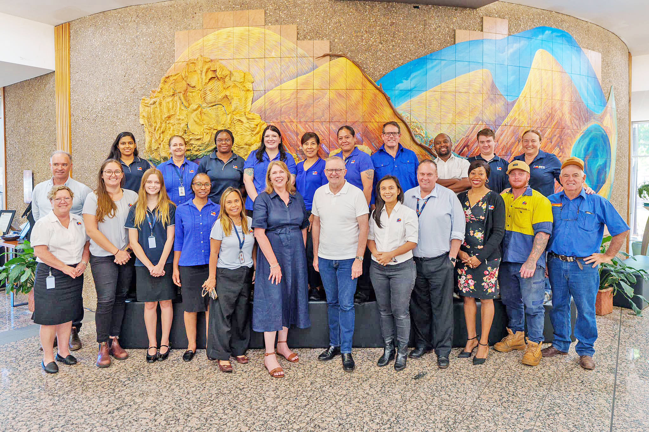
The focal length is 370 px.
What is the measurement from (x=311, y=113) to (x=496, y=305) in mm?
2933

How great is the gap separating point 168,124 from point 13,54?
2.49 metres

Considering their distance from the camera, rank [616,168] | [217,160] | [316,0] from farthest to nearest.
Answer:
[616,168] → [316,0] → [217,160]

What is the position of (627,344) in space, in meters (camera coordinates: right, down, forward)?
(2.74, 1.17, 3.39)

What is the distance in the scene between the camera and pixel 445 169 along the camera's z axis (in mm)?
3859

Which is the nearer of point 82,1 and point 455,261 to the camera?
point 455,261

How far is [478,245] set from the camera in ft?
9.67

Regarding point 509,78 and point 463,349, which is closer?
point 463,349

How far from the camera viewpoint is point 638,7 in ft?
16.8

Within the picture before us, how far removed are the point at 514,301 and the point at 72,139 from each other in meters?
5.76

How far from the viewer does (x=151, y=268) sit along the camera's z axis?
300 cm

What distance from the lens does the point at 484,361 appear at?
300 cm

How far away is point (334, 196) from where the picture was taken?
2.89 metres

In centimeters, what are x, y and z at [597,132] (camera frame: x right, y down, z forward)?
(406, -125, 558)

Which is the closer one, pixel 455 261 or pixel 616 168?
pixel 455 261

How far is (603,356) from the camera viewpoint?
10.3 feet

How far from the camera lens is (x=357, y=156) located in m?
3.44

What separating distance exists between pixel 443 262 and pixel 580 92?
14.0 feet

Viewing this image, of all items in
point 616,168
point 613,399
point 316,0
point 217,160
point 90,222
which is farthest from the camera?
point 616,168

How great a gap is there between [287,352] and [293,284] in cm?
59

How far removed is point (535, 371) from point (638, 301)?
2607 millimetres

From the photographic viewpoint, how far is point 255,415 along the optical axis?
7.55 ft

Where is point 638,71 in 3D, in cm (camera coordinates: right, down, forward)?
(565, -262, 675)
